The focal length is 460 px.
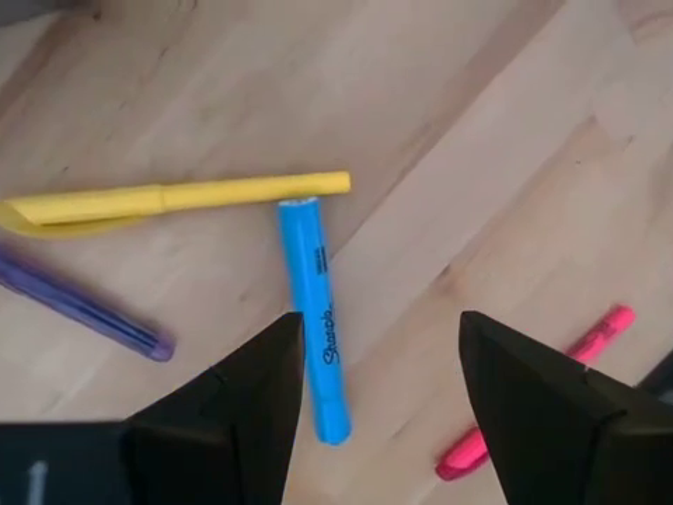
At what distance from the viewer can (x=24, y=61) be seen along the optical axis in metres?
0.164

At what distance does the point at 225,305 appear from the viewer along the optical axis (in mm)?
204

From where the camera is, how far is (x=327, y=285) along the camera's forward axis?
0.195 metres

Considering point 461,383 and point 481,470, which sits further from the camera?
point 481,470

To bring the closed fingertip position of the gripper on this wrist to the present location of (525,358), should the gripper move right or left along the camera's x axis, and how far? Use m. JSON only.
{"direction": "right", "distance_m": 0.021}

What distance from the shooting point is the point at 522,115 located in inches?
8.06

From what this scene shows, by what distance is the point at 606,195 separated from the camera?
225 millimetres

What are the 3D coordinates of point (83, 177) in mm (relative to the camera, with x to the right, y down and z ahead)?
(-99, -29, 179)

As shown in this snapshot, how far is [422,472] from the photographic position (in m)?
0.256

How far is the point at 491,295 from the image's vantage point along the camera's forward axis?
23.1 centimetres

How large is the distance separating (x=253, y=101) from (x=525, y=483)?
160 millimetres

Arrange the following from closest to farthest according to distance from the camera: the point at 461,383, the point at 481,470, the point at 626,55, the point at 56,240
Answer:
the point at 56,240 < the point at 626,55 < the point at 461,383 < the point at 481,470

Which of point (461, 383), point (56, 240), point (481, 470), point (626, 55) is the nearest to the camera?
point (56, 240)

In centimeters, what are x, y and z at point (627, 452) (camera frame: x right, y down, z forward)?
(3.4, 2.4, 5.2)

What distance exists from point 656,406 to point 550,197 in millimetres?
175

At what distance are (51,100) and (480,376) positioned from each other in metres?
0.176

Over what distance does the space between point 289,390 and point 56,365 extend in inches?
6.26

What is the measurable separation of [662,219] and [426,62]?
15.6 centimetres

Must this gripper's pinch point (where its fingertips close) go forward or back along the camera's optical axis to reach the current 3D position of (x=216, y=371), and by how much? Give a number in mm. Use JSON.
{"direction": "back", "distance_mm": 35}

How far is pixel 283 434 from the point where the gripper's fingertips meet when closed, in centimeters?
3.6

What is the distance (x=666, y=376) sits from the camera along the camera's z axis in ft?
0.870

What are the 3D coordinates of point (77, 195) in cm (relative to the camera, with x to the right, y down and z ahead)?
(-10.0, -2.2, 17.7)

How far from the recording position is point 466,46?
7.55 inches

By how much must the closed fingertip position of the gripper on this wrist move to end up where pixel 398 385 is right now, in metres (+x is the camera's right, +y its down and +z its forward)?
(0.021, 0.049, 0.127)

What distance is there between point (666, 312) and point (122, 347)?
29.0 centimetres

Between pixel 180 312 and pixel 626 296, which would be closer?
pixel 180 312

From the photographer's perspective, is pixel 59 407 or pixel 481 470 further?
pixel 481 470
